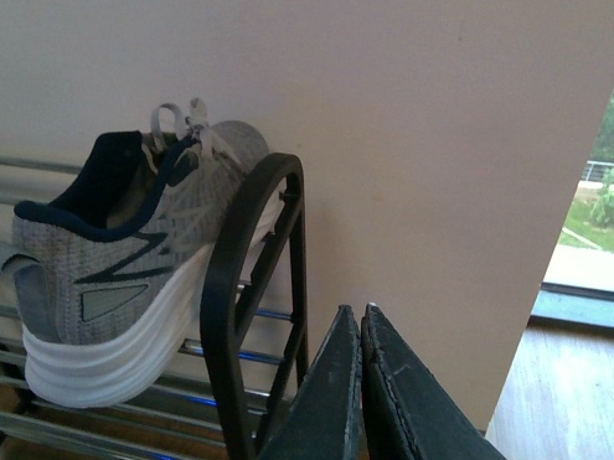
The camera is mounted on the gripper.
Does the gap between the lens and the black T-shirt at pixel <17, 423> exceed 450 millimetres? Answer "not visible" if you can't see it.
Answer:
not visible
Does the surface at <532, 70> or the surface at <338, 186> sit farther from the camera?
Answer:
the surface at <338, 186>
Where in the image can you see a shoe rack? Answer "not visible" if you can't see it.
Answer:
<217, 303>
